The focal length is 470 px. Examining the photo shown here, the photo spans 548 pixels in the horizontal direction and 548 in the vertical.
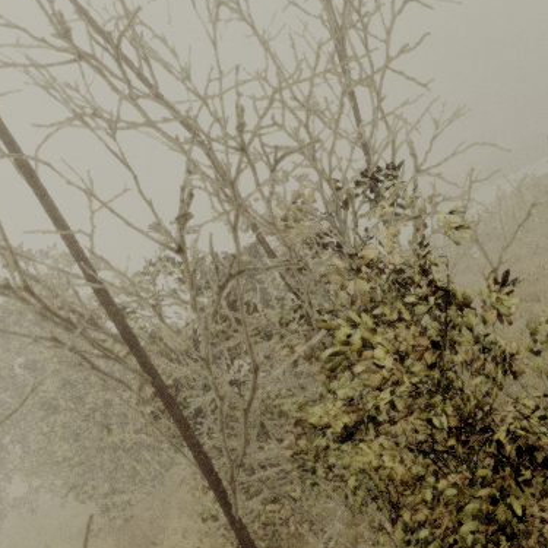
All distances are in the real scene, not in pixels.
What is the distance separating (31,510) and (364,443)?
1396cm

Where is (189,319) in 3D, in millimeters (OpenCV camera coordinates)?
(-1227, 683, 7094)

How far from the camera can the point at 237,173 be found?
344 centimetres

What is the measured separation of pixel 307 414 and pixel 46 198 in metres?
2.55

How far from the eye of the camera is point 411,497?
7.67 feet

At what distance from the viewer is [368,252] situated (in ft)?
5.81

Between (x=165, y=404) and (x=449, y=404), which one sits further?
(x=165, y=404)

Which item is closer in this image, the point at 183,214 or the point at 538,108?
the point at 183,214

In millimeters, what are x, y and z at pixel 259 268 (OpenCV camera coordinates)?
(-69, -29, 2611)

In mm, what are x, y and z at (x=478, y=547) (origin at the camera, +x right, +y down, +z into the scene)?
(1070, 1425, 2320)

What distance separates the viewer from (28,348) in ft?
32.6

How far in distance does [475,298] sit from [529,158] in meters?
29.4

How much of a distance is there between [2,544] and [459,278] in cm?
1612

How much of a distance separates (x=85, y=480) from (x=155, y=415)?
5.42 meters

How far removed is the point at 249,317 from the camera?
4395mm

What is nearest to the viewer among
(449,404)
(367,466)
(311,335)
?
(367,466)

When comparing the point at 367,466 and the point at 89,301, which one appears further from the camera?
the point at 89,301

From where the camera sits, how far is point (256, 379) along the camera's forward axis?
3302 mm

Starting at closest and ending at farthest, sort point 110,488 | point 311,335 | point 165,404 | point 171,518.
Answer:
1. point 165,404
2. point 311,335
3. point 171,518
4. point 110,488

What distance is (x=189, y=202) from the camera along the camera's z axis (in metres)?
2.59
